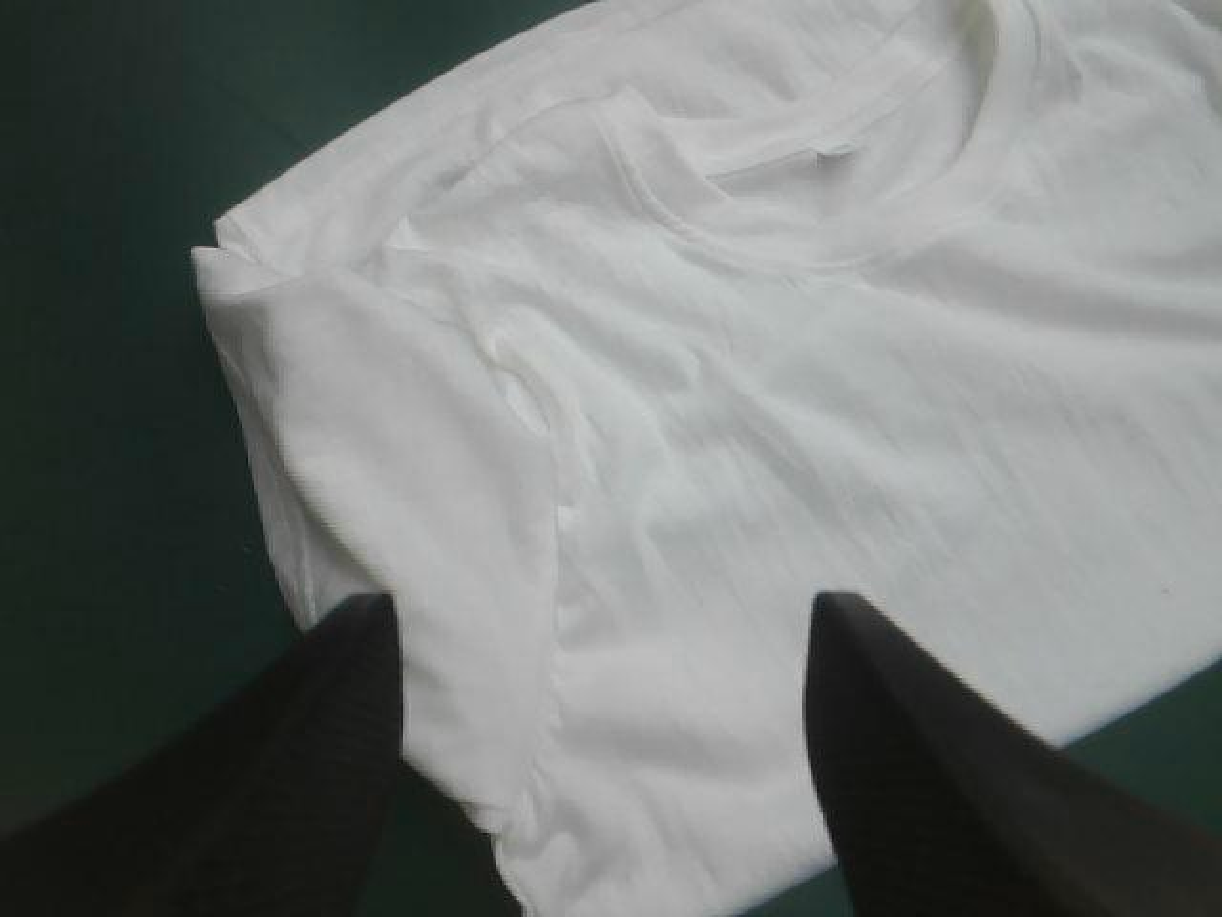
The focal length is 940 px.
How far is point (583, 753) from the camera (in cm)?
27.3
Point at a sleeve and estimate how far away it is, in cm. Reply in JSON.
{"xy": [405, 482], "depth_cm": 28.1}
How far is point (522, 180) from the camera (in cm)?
34.9
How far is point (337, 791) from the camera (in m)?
0.094
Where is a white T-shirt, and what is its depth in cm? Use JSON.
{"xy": [837, 300], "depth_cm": 34.9}
